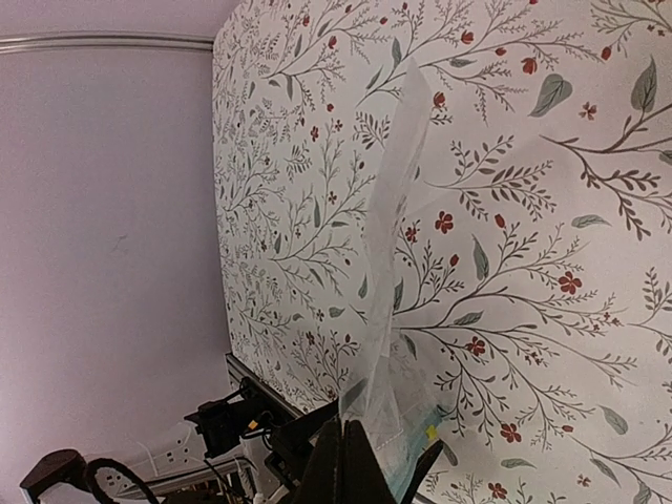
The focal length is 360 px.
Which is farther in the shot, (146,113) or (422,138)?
(146,113)

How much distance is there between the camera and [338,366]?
402 millimetres

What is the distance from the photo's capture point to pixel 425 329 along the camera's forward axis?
0.938ft

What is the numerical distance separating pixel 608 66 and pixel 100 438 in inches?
38.60

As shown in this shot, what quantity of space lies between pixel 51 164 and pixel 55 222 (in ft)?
0.387

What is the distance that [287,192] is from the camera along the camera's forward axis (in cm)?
45.4

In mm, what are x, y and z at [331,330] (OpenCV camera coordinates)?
(-7, 92, 406)

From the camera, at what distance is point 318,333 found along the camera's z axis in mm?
428

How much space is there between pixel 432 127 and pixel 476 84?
0.050m

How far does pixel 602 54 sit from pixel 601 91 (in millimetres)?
23

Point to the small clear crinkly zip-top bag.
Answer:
[386,273]

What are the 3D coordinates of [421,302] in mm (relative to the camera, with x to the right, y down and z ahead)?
(69, 44, 288)

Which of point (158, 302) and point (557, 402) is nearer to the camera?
point (557, 402)

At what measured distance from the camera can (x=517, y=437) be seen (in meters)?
0.217

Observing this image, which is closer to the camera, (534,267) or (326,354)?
(534,267)

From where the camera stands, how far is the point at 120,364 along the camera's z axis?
645 mm

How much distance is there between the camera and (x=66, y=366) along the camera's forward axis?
1.883 feet

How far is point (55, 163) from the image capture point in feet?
1.812
